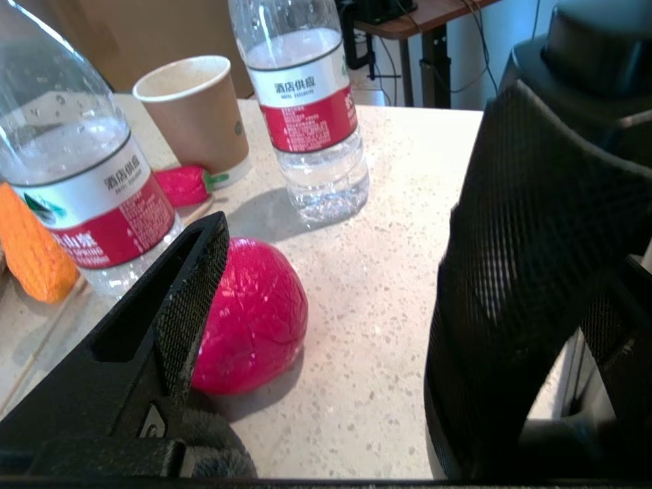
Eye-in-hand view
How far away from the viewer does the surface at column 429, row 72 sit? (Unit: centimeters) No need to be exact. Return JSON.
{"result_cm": 125}
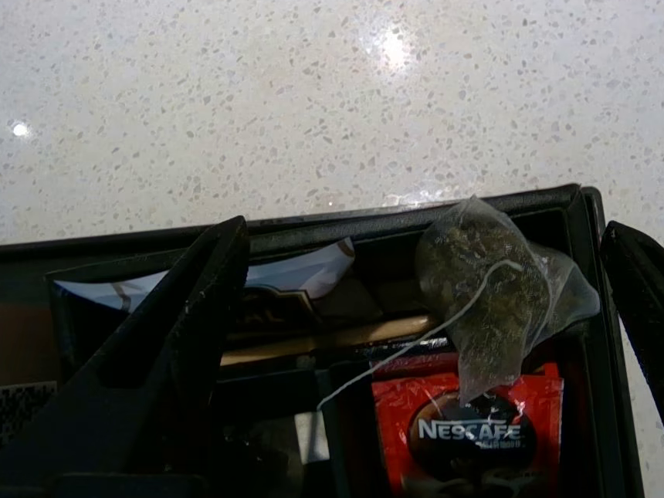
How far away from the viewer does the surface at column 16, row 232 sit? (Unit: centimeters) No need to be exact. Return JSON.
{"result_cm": 29}
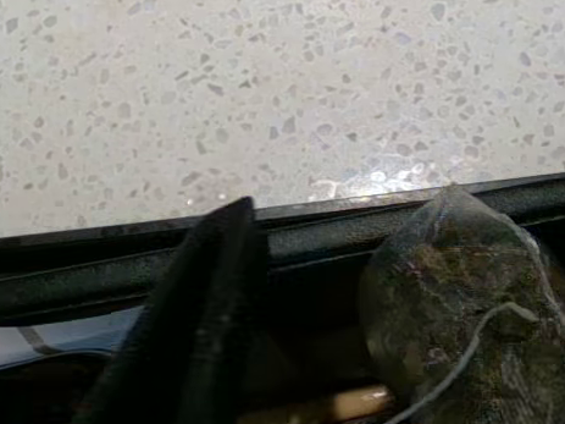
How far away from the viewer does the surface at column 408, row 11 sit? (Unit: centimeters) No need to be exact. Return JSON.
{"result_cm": 25}
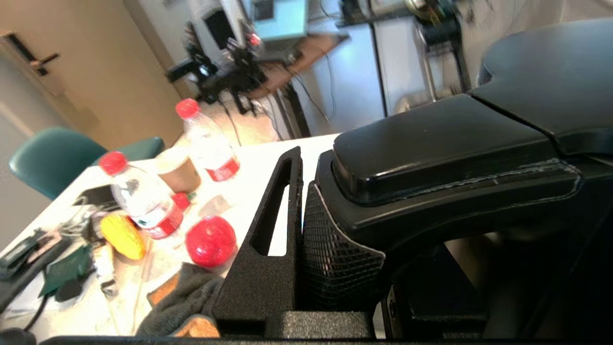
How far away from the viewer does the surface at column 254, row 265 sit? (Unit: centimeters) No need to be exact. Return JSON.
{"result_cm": 8}
